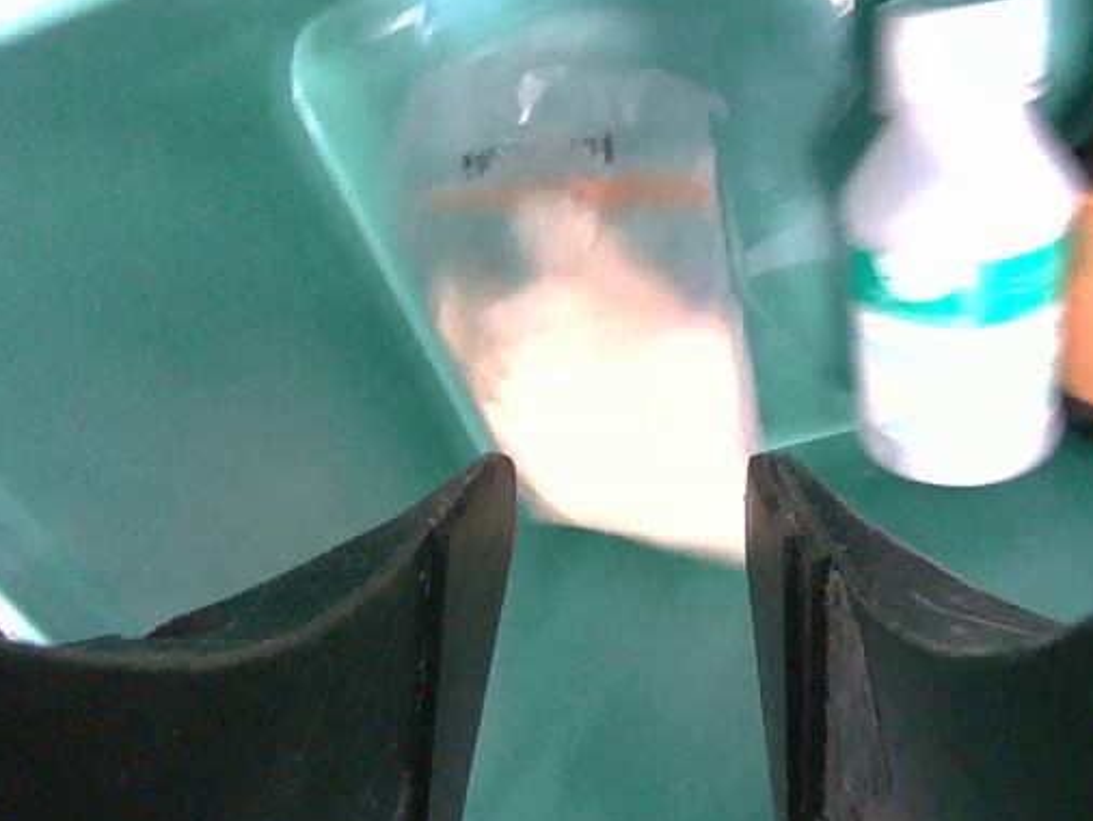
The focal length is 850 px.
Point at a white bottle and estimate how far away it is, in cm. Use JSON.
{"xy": [960, 202], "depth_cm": 16.2}
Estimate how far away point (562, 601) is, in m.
0.202
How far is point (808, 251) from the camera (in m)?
0.208
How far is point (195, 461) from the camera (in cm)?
14.2
